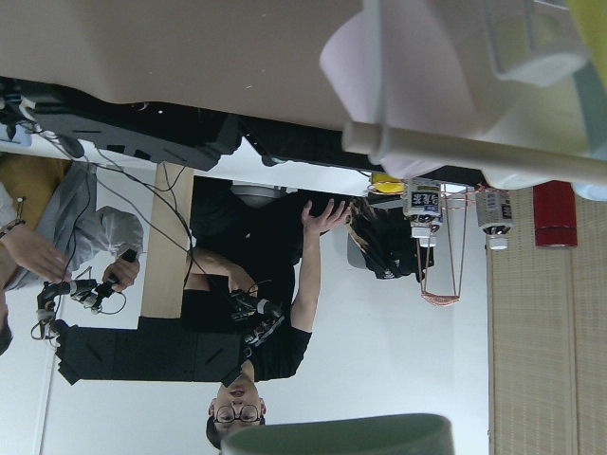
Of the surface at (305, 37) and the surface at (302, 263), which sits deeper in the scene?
the surface at (302, 263)
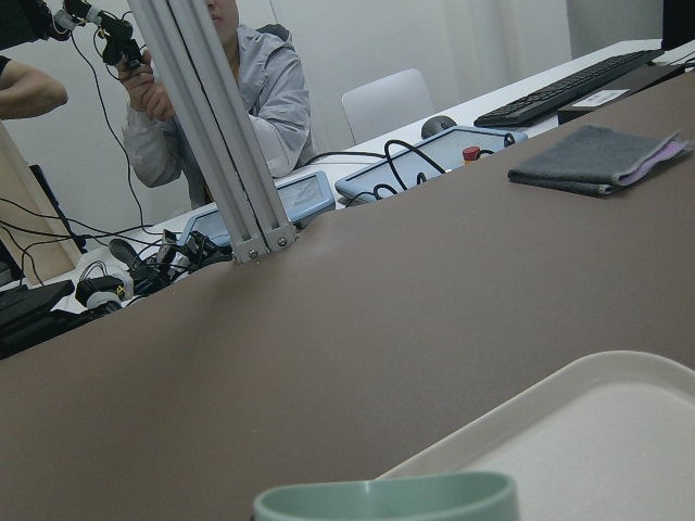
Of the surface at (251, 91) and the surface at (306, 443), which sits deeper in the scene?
the surface at (251, 91)
